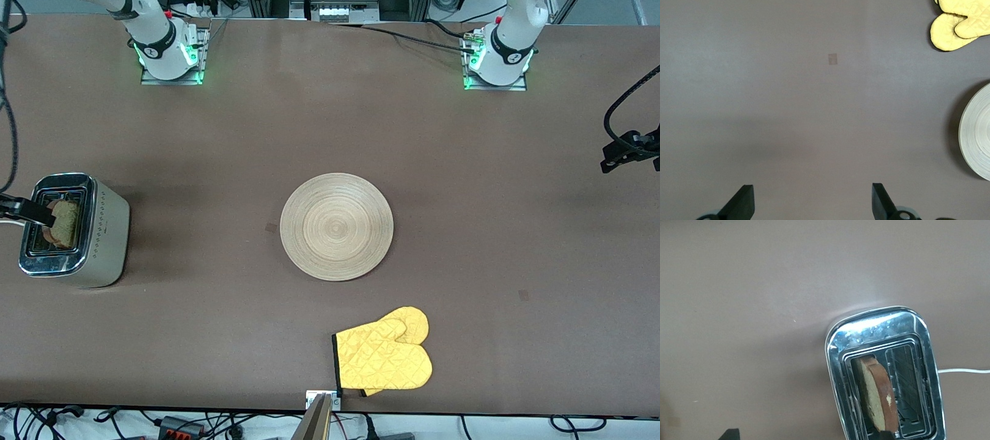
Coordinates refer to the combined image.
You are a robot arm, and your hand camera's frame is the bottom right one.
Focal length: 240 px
Please say distance from gripper finger tip until the toaster near column 875, row 326.
(A) 206 mm
(B) 306 mm
-> (A)
how far is the bread near column 877, row 399 off the gripper centerline, left or right?
(A) left: 76 mm
(B) right: 76 mm
-> (B)
In the direction the gripper is pointing, how far off is the bread near column 877, row 399?
(A) 213 mm
(B) 93 mm
(C) 140 mm
(D) 324 mm
-> (C)
